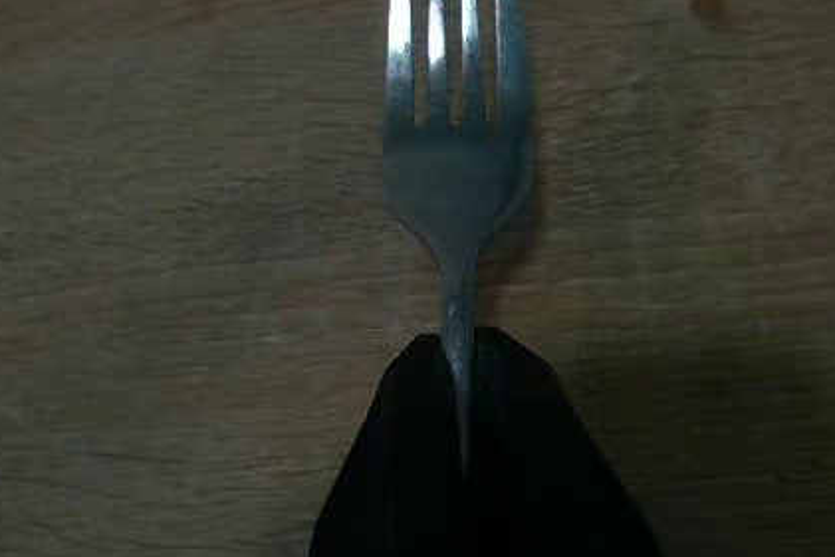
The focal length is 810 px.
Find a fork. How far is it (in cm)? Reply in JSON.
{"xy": [457, 169], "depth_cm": 11.3}
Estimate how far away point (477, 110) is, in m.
0.12
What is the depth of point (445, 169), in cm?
11.4
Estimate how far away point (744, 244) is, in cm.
11.6
